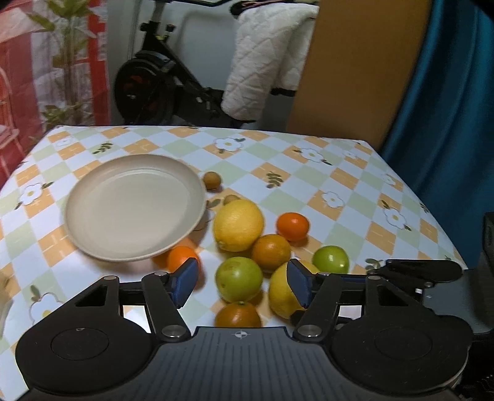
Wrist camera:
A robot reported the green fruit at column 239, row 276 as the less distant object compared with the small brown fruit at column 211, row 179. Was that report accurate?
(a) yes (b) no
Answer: a
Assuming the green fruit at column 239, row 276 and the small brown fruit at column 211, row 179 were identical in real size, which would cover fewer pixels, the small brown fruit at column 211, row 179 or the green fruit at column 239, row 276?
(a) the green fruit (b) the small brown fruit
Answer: b
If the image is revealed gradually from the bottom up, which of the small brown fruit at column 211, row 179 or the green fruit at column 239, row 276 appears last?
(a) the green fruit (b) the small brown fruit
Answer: b
